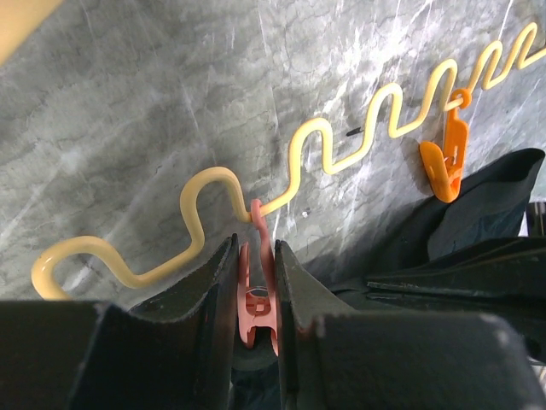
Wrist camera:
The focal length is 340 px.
The camera sees pixel (x=311, y=232) at a depth of 7.5 inches.
The distance between the lens and pixel (x=451, y=218) is 10.1 inches.
The vector from pixel (x=205, y=248) to pixel (x=31, y=137) has a length of 3.1 inches.
In this image, the depth of pixel (x=31, y=137) is roughly 4.2 inches.
